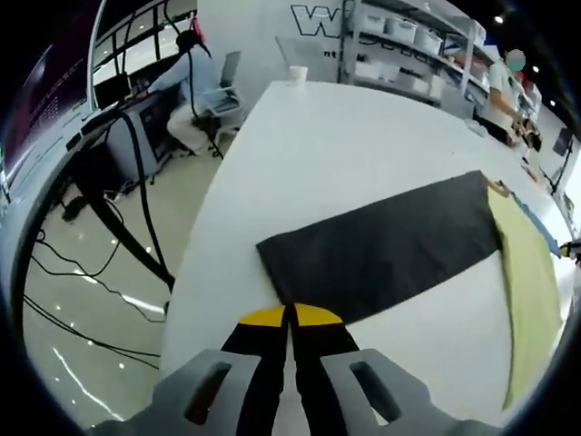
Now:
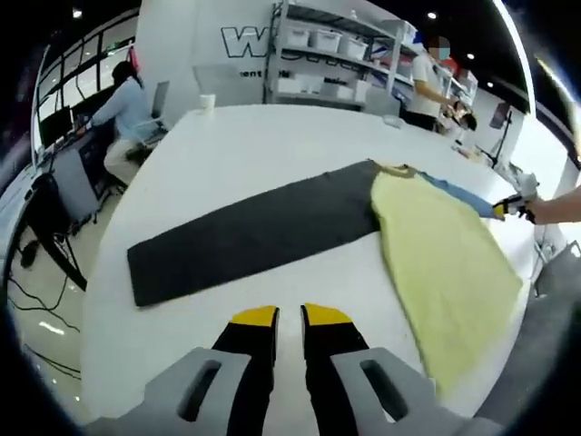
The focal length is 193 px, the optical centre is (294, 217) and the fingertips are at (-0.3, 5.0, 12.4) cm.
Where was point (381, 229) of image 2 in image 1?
[503, 248]
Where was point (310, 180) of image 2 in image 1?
[439, 184]
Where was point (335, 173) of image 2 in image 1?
[458, 180]
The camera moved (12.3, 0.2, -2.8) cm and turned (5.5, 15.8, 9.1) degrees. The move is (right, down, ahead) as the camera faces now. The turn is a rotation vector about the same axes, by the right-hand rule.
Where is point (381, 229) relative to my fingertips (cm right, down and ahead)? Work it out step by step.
Same point in image 1: (503, 248)
Lens distortion: too large to triangulate
Depth by eye ≈ 23.9 cm
Right of the camera ≈ 11.7 cm
Down from the camera ≈ 1.6 cm
Offset = (right, down, depth) − fingertips = (11.7, 1.6, 23.9) − (-0.3, 5.0, 12.4) = (12.0, -3.4, 11.5) cm
Is that point where the fingertips would close? no
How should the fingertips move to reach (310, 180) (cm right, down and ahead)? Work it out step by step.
Same point in image 1: (439, 184)
Lens distortion: too large to triangulate
Depth by eye ≈ 30.7 cm
Right of the camera ≈ 2.7 cm
Down from the camera ≈ -6.0 cm
Offset = (right, down, depth) − fingertips = (2.7, -6.0, 30.7) − (-0.3, 5.0, 12.4) = (3.0, -11.0, 18.3) cm
Is that point where the fingertips would close? no
